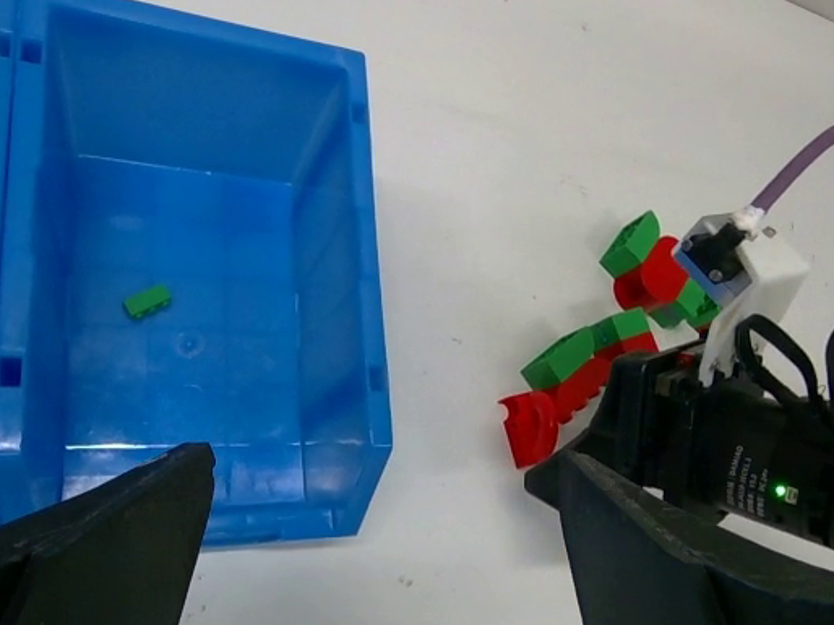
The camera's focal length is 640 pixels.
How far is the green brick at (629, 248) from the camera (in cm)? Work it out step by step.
Real size: about 5.6 cm
Endpoints: (609, 274), (655, 217)
Size in the image = sqrt((655 - 609)^2 + (274 - 217)^2) = 73 px
Distance from the camera = focal length * real size / size in the image = 640 * 5.6 / 73 = 49.1 cm
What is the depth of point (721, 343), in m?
0.286
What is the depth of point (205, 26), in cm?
28.8
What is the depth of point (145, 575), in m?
0.113
